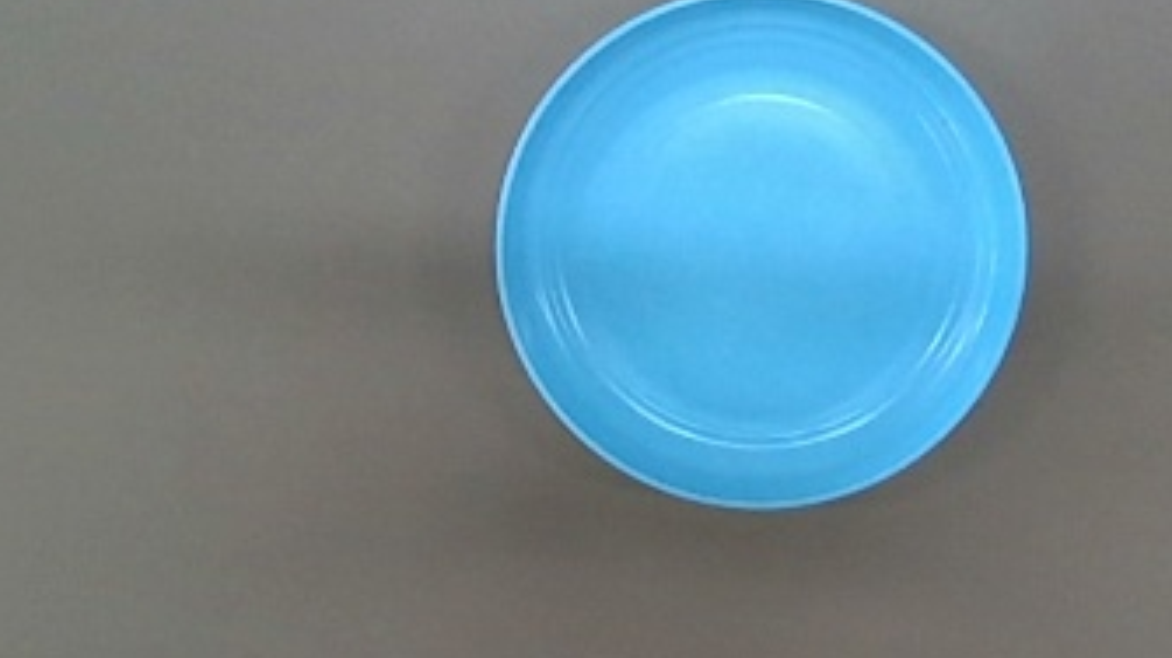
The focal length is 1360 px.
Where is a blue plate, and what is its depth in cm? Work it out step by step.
Position in the image: (760, 236)
Edges: (498, 246), (1023, 246)
Apparent size = 1023 − 498 = 525 px
Physical size ≈ 19.5 cm
Depth = focal length × physical size ÷ apparent size = 1360 × 19.5 ÷ 525 = 50.5 cm
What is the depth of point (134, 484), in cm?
55.5
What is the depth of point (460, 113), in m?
0.515
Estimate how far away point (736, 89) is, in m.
0.506
